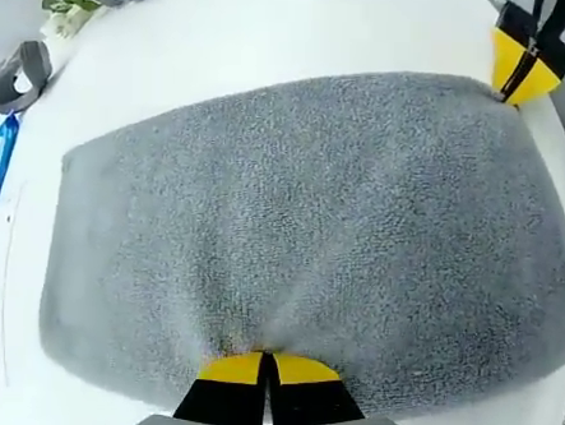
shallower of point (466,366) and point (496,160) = point (466,366)
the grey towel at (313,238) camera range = 11.6 centimeters
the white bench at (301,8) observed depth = 19.1 centimeters
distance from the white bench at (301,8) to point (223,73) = 10.1 centimeters
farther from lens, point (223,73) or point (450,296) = point (223,73)
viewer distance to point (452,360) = 8.5 centimeters
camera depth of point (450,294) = 9.5 centimeters
